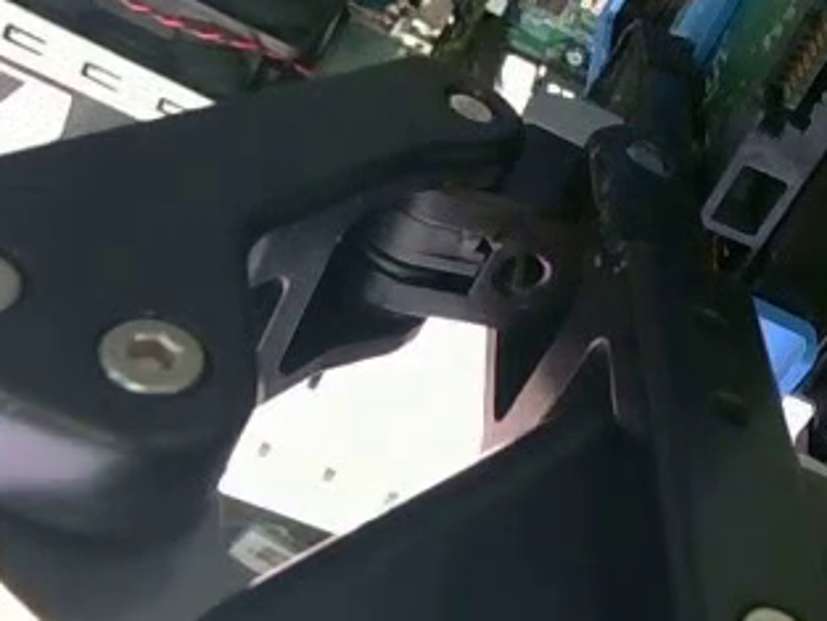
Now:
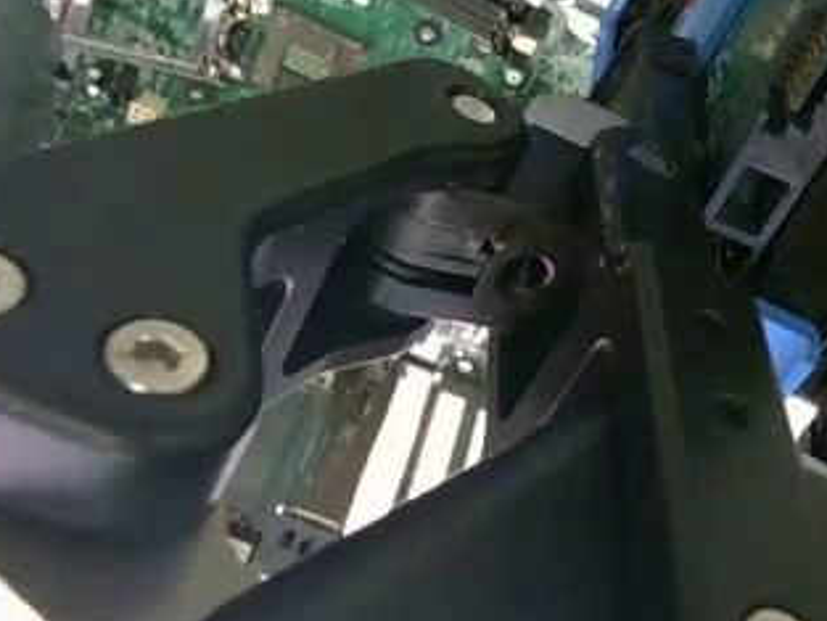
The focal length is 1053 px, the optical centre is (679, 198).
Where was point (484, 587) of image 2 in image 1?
on the gripper
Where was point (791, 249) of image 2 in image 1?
moved
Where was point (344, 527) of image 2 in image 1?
hidden
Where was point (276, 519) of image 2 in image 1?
hidden
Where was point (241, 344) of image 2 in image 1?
on the gripper
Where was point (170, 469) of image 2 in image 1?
on the gripper
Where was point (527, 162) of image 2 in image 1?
on the gripper
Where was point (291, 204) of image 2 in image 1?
on the gripper
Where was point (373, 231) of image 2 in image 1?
on the gripper
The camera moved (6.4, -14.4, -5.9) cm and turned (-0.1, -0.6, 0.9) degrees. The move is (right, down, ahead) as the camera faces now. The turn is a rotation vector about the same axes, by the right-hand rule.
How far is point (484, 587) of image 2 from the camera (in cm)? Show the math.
Match in image 1: it moves with the camera, so can't triangulate
Depth by eye ≈ 6.7 cm
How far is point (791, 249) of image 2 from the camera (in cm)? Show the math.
Match in image 1: it moved, so can't triangulate
Depth by eye ≈ 12.1 cm
